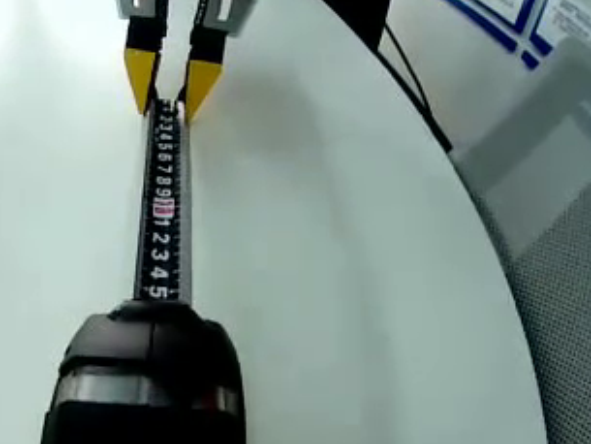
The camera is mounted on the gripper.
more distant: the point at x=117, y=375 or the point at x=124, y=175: the point at x=124, y=175
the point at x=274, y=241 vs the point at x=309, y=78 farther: the point at x=309, y=78
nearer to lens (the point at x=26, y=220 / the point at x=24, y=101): the point at x=26, y=220
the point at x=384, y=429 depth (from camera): 15.8 cm
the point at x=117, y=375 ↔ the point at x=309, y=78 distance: 31.4 cm
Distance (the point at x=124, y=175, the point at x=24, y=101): 12.4 cm
